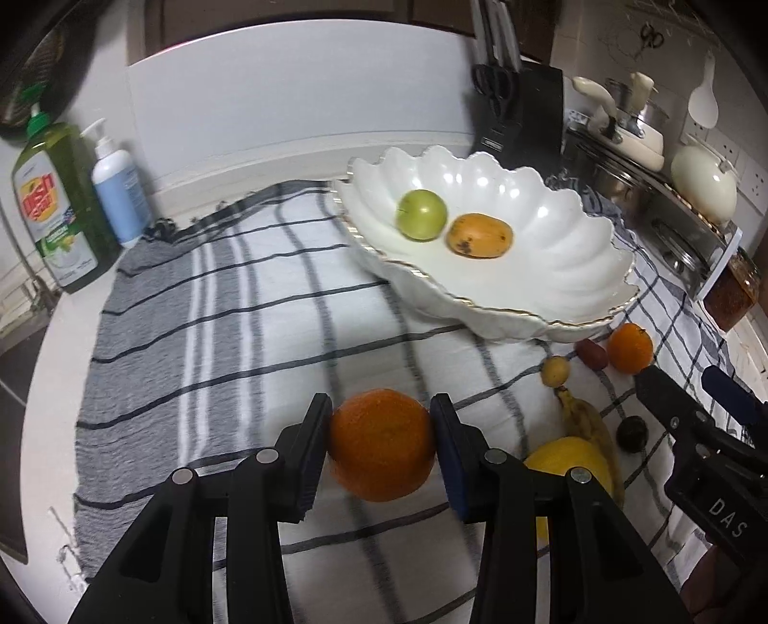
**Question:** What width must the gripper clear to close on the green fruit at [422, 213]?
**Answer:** around 1.8 in

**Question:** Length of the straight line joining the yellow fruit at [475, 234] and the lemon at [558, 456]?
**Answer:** around 7.6 in

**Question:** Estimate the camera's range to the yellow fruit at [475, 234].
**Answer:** around 9.5 in

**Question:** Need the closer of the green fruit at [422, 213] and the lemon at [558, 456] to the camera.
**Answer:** the lemon

